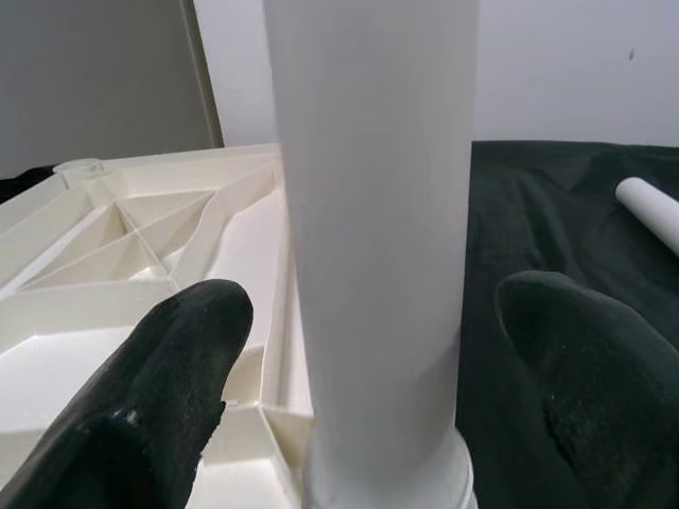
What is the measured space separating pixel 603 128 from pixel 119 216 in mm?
528

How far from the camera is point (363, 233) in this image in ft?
0.239

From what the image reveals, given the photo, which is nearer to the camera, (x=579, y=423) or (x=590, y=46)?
(x=579, y=423)

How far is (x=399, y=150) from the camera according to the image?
0.068 meters

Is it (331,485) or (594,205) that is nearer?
(331,485)

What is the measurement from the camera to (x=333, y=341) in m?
0.086

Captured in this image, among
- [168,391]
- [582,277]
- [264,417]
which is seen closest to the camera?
[168,391]

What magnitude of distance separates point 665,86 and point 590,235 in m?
0.244

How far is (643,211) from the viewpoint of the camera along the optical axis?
0.349 meters

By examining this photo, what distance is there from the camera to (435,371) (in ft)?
0.298

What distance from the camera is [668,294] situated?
271mm

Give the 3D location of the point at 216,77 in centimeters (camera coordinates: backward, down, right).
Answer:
(-56.0, -22.4, -15.9)

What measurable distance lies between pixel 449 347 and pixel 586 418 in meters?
0.030

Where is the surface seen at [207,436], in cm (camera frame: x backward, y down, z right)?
(-7.5, 3.3, -2.3)

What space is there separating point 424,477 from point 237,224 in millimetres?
312

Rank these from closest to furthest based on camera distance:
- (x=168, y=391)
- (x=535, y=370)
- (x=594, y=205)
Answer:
(x=168, y=391)
(x=535, y=370)
(x=594, y=205)

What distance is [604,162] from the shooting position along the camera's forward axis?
1.544 ft

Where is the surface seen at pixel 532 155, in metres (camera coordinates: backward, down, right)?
(-0.496, -0.109, 0.226)

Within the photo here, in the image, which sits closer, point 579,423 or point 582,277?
point 579,423

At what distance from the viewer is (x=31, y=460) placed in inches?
2.06

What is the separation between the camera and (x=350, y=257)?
76 mm

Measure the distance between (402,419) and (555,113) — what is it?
0.496m

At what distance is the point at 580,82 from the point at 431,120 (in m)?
0.498
